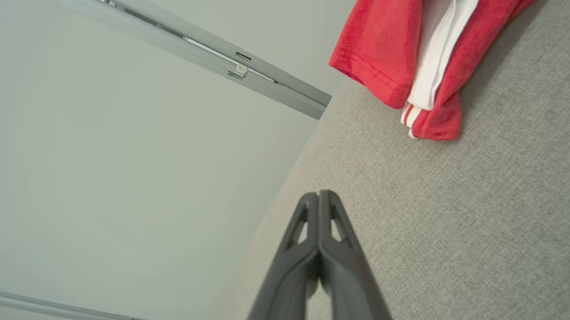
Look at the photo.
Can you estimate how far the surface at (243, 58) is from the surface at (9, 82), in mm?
470 mm.

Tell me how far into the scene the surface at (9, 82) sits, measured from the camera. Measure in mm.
668 mm.

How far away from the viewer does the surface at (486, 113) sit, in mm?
185 mm.

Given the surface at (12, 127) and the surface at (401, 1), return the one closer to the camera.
The surface at (401, 1).

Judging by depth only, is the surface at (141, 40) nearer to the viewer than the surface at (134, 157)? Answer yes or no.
Yes.

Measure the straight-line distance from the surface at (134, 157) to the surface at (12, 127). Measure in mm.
247 mm.

